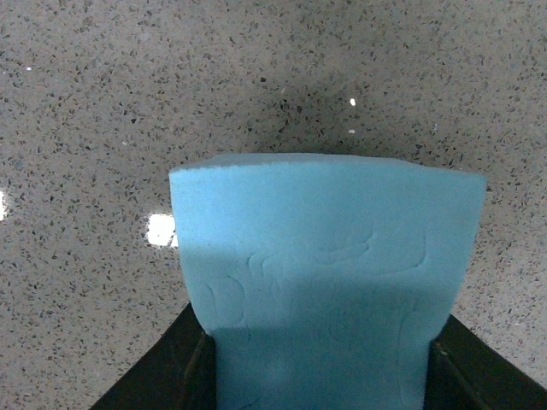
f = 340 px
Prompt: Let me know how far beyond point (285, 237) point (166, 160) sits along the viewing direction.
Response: 11.3 centimeters.

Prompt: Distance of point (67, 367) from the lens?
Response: 19.5 centimeters.

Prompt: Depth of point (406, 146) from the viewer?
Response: 18.4 centimeters.

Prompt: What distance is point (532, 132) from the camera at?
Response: 18.8 centimeters.

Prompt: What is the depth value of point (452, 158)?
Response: 18.8 centimeters.

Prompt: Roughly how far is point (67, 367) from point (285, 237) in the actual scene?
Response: 19.7 centimeters.

